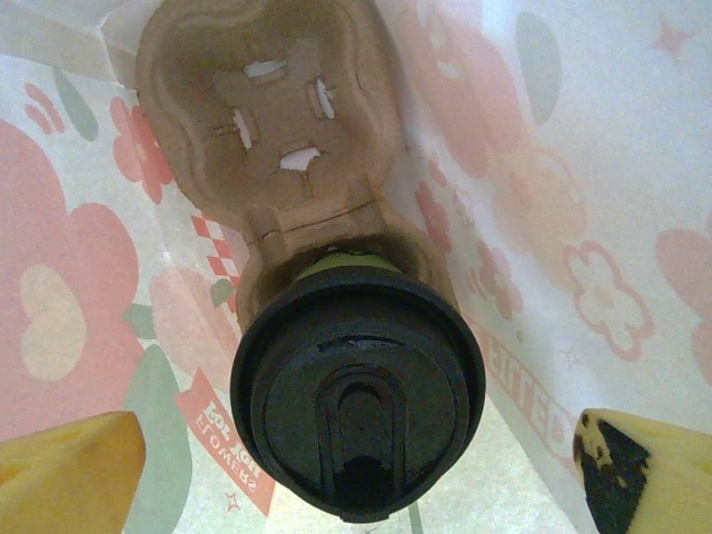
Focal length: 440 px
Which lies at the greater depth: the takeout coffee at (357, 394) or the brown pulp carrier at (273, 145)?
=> brown pulp carrier
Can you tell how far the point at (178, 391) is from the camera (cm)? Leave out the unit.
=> 15.9
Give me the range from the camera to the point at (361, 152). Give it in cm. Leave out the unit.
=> 21.3
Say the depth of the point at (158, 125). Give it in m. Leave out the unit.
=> 0.195
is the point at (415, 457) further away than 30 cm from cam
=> nope
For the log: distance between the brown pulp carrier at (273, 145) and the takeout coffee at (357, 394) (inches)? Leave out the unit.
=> 6.1
